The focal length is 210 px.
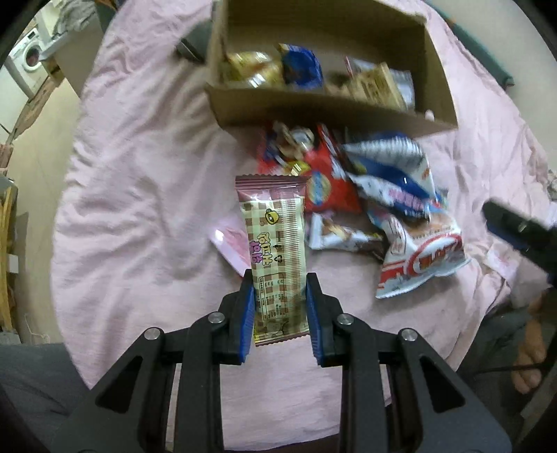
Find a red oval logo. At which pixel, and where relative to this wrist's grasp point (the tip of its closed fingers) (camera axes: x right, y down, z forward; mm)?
(421, 261), offset (121, -3, 21)

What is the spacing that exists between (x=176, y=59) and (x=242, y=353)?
1.221 feet

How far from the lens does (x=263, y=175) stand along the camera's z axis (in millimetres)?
103

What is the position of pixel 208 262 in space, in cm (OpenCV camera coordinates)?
(-6.0, 3.3, 17.1)

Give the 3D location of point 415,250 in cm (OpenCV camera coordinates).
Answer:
(11.2, 2.2, 15.2)

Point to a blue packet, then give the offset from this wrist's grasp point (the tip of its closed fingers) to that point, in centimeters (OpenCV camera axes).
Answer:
[303,66], offset (2.5, -19.9, 4.9)

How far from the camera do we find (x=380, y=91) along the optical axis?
0.20 metres

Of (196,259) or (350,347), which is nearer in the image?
(350,347)

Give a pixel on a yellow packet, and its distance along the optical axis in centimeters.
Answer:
(254, 70), 17.4 centimeters

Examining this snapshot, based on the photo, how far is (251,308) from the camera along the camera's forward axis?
93mm

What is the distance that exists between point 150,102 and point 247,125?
0.471 feet

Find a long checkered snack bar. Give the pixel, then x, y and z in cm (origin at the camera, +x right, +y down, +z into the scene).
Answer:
(275, 251), at (-0.2, 1.3, 10.1)

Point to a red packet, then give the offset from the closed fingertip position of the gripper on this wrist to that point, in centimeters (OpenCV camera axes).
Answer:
(327, 188), offset (4.1, -6.5, 4.7)

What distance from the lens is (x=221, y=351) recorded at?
0.06 meters

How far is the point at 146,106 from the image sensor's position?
208 mm

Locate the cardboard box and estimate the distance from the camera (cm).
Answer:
(313, 108), 17.7 cm

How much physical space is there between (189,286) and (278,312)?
0.316ft

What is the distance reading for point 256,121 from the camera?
0.683ft

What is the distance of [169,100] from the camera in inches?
8.55

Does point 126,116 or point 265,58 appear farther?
point 126,116

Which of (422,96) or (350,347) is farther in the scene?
(422,96)

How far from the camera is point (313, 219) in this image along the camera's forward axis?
0.17 m

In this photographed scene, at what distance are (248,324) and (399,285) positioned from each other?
0.14m
